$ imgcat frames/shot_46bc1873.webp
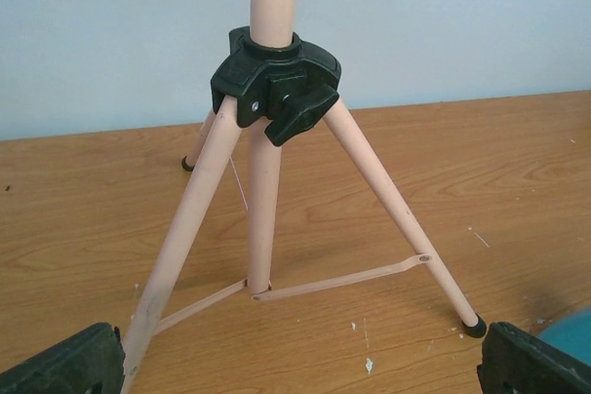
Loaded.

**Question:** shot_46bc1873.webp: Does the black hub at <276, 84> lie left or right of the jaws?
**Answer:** left

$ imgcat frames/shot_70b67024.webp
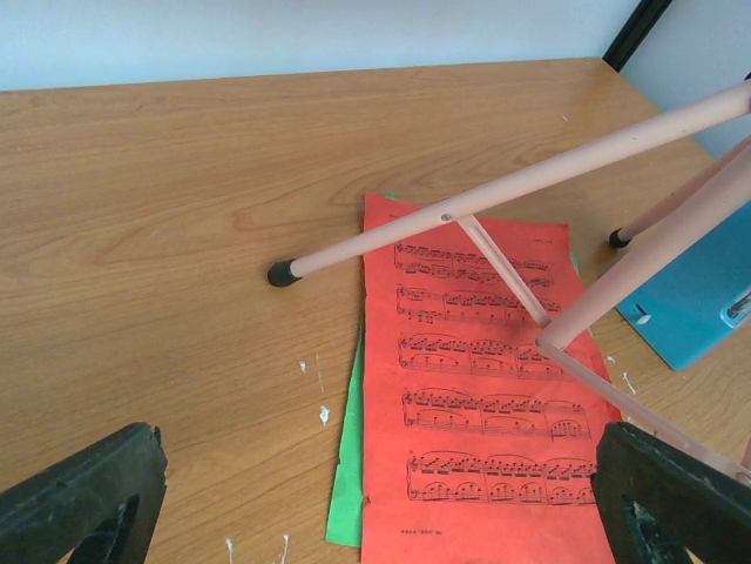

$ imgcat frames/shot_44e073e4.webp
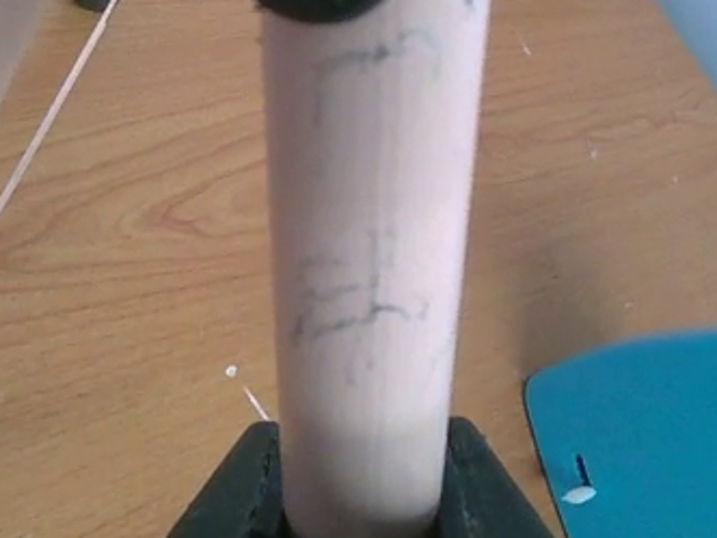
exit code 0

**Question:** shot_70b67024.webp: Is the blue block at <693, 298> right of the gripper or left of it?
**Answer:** right

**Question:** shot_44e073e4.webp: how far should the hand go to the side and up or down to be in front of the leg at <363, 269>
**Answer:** right 0 mm; up 41 mm

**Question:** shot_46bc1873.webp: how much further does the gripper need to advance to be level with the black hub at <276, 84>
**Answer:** 97 mm

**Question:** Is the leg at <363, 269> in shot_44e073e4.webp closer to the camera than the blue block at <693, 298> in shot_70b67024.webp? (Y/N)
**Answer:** Y

